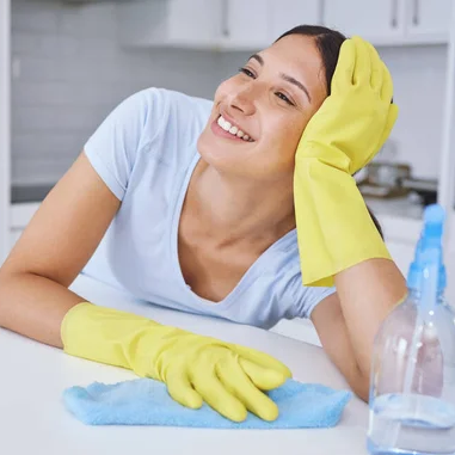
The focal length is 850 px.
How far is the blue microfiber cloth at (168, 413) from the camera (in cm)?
96.3
